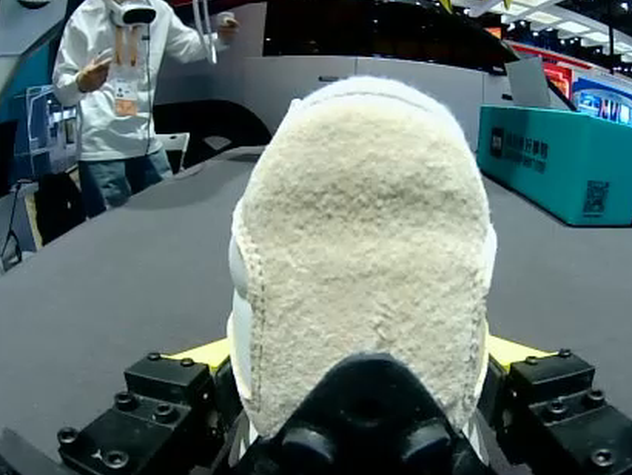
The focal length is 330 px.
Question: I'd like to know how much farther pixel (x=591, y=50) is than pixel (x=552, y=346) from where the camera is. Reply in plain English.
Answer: by 342.5 cm

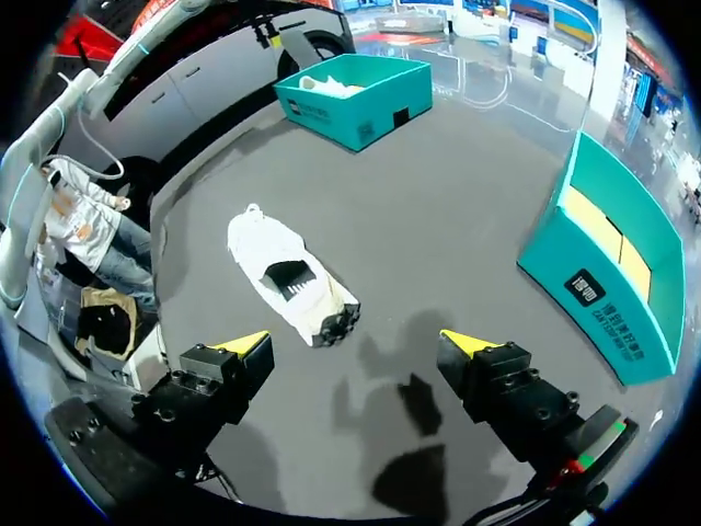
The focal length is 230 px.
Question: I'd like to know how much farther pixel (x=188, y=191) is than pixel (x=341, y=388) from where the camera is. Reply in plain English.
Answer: by 33.4 cm

